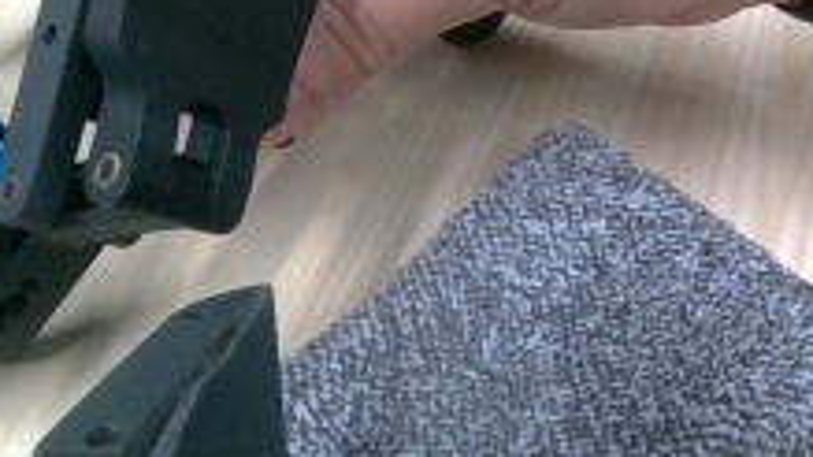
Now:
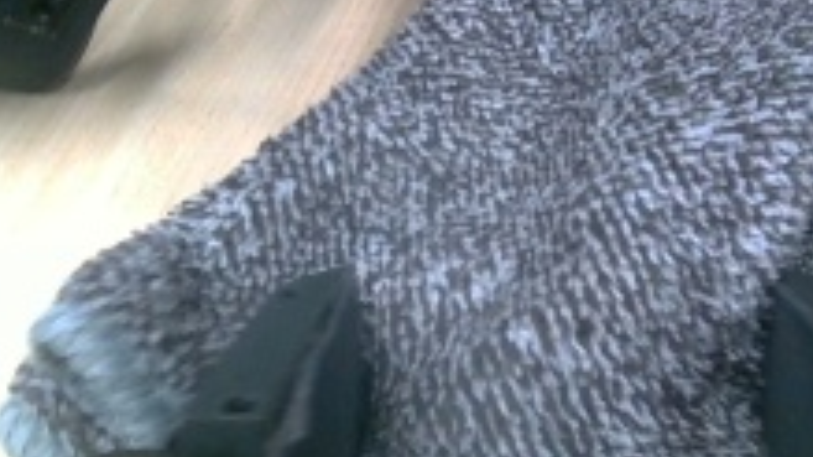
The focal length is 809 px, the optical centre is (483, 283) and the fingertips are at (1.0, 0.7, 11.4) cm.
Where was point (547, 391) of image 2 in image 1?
out of view
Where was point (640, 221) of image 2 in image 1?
out of view
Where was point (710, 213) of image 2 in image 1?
out of view
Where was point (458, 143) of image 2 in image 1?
[379, 419]
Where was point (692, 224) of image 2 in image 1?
out of view
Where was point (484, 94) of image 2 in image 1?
[418, 380]
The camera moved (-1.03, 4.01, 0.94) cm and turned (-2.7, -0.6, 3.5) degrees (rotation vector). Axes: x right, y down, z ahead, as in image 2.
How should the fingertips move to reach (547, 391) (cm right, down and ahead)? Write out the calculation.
In image 1: out of view, so can't triangulate
Depth by eye ≈ 8.9 cm
Right of the camera = (x - centre x) × depth / focal length = (547 - 483) × 8.9 / 809 = 0.7 cm
Down from the camera = (y - centre y) × depth / focal length = (391 - 283) × 8.9 / 809 = 1.2 cm
Offset = (right, down, depth) - fingertips = (0.7, 1.2, 8.9) - (1.0, 0.7, 11.4) = (-0.3, 0.5, -2.5) cm
Between the fingers? yes
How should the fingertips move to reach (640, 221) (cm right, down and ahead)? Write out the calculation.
In image 1: out of view, so can't triangulate
Depth by eye ≈ 9.9 cm
Right of the camera = (x - centre x) × depth / focal length = (640 - 483) × 9.9 / 809 = 1.9 cm
Down from the camera = (y - centre y) × depth / focal length = (221 - 283) × 9.9 / 809 = -0.8 cm
Offset = (right, down, depth) - fingertips = (1.9, -0.8, 9.9) - (1.0, 0.7, 11.4) = (0.9, -1.5, -1.5) cm
Between the fingers? no
